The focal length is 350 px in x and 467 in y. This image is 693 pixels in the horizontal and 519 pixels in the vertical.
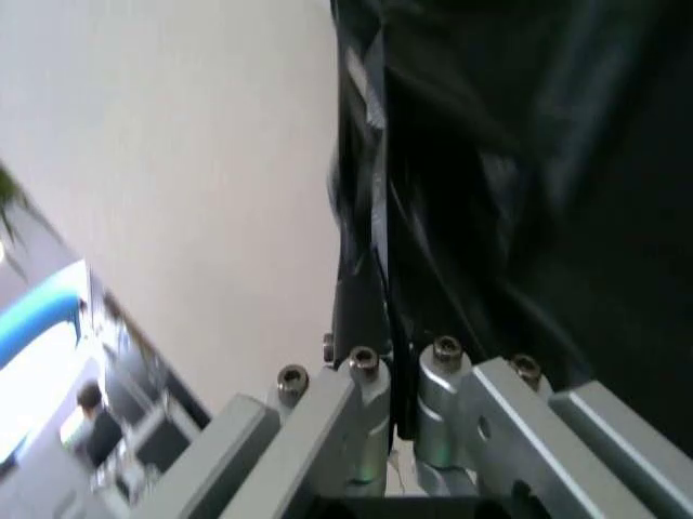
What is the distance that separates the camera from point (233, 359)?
52.3 cm

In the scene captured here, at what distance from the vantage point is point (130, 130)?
415 millimetres

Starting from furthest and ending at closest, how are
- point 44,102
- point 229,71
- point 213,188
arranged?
point 44,102 > point 213,188 > point 229,71

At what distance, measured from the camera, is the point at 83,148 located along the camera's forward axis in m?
0.486

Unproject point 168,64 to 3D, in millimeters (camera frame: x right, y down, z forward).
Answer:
(-168, -143, 336)

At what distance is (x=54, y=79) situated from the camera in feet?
1.463

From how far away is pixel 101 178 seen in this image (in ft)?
1.629

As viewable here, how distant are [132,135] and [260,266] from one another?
199 mm

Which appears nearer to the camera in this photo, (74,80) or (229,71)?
(229,71)

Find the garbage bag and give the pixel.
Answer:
[509,183]

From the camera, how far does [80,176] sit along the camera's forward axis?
52.2 cm

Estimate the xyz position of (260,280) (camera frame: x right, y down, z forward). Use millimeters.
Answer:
(-95, 16, 407)

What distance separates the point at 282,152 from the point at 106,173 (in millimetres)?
328

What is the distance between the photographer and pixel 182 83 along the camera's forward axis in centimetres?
33.8

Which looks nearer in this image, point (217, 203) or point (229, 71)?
point (229, 71)

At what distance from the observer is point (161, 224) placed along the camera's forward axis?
18.44 inches

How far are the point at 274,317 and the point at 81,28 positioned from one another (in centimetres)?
32.1

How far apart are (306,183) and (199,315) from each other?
0.298 meters
